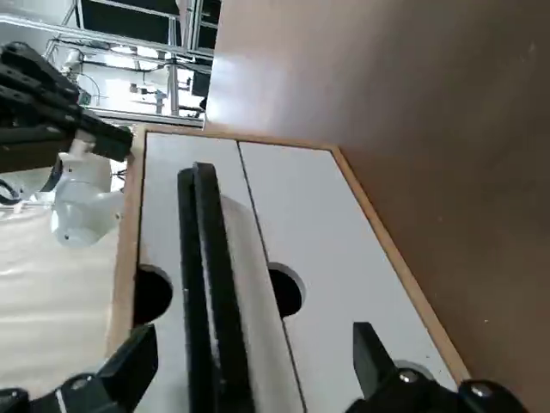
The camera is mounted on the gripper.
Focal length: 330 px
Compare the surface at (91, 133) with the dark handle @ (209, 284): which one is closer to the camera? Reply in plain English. Depth-wise, of the surface at (91, 133) and the dark handle @ (209, 284), the nearer is the dark handle @ (209, 284).
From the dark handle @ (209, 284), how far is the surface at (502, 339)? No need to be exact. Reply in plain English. From the dark handle @ (209, 284) to the surface at (502, 339) it is 0.17 m.
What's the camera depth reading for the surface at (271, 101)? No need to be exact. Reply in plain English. The surface at (271, 101) has a depth from the camera of 0.59 m.
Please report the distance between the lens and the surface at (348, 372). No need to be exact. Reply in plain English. Along the camera's viewing axis, the surface at (348, 372) is 0.18 m out.
